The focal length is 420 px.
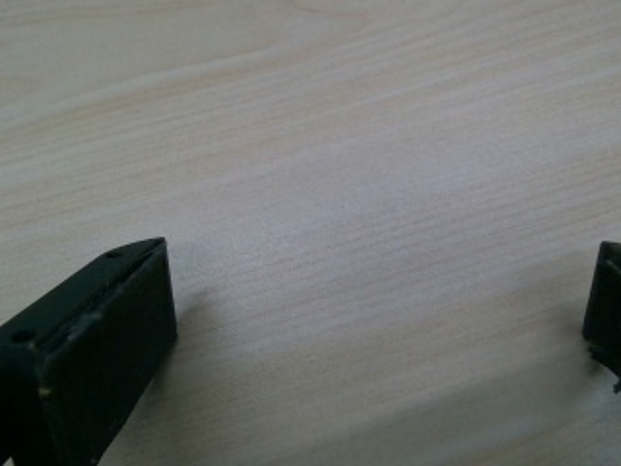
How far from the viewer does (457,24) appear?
135mm

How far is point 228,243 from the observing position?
0.365 feet

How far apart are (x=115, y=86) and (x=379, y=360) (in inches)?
4.51

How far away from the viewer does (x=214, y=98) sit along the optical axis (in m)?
0.130

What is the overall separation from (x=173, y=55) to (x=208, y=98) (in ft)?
0.073

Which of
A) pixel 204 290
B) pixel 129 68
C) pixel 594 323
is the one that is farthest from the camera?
pixel 129 68

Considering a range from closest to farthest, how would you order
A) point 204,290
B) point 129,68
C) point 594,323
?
point 594,323 → point 204,290 → point 129,68

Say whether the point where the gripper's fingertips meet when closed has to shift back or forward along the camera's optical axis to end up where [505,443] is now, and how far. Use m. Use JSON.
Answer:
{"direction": "back", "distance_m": 0.022}

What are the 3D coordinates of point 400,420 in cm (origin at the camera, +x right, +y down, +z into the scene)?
(2.0, 4.2, 9.2)

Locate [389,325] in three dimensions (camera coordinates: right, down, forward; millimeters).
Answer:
(19, 22, 99)

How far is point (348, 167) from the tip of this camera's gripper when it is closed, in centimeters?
2.6

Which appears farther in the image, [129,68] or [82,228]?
[129,68]

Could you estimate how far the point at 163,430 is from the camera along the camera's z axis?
96 mm

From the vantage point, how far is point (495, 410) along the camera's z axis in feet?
0.297

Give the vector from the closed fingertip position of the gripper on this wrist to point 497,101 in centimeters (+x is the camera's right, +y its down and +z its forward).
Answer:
(3.7, -4.5, 0.9)

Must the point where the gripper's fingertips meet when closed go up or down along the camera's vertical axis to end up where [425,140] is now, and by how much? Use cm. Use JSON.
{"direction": "up", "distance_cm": 3.3}

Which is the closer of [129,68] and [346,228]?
[346,228]

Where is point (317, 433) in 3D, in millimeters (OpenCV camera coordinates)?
(2, 44, 93)

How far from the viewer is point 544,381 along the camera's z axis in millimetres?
92

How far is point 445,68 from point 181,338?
0.355 ft

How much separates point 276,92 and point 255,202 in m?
0.038

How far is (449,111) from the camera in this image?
12.0cm

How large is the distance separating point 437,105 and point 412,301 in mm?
60

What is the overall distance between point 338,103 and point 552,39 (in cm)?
7.4

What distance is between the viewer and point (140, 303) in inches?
3.13

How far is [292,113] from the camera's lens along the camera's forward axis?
126 millimetres

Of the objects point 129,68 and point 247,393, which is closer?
point 247,393
